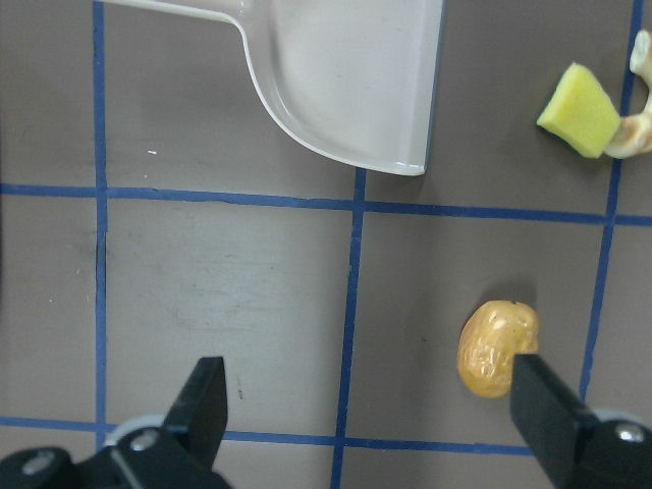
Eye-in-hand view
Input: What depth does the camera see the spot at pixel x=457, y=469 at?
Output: The depth is 0.488 metres.
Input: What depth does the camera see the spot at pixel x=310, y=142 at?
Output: The depth is 0.427 metres.
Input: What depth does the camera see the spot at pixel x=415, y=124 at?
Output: The depth is 0.436 metres.
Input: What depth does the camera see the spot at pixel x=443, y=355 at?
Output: The depth is 0.471 metres.
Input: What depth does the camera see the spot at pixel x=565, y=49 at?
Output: The depth is 0.432 metres.
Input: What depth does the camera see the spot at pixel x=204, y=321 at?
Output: The depth is 0.462 metres.
